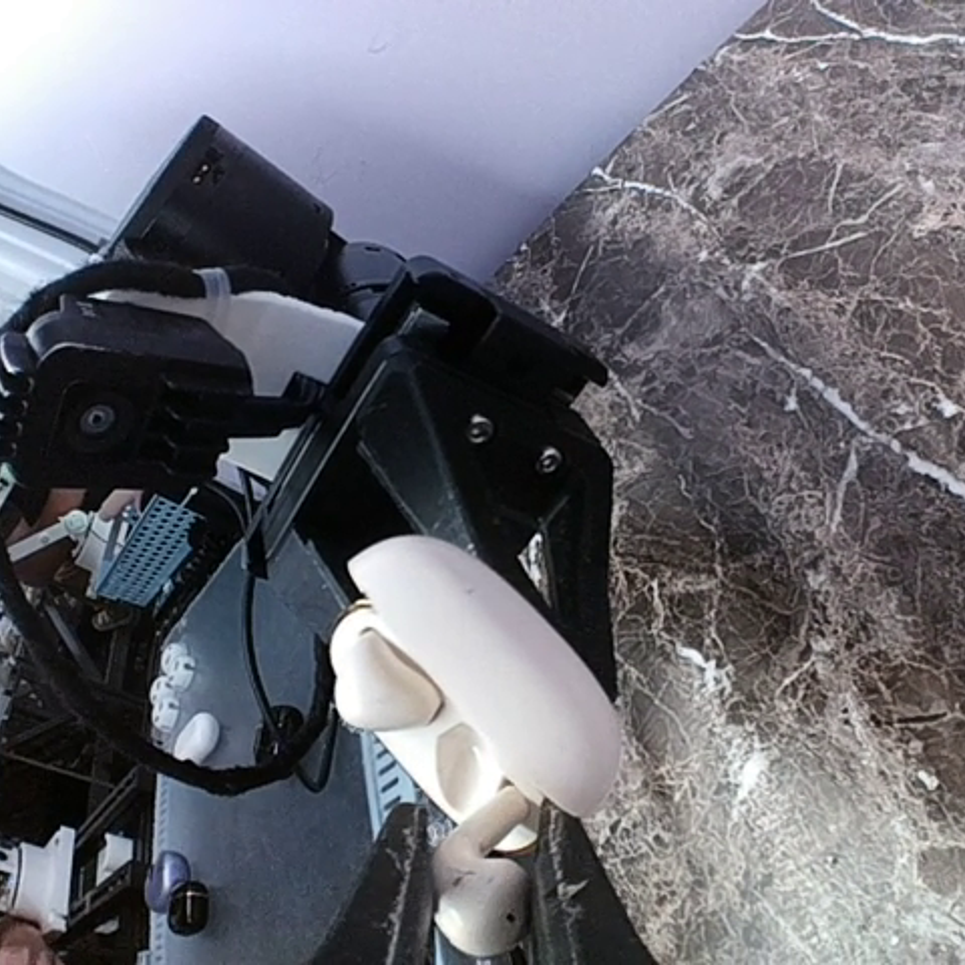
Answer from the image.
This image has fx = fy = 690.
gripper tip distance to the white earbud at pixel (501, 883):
0.9 in
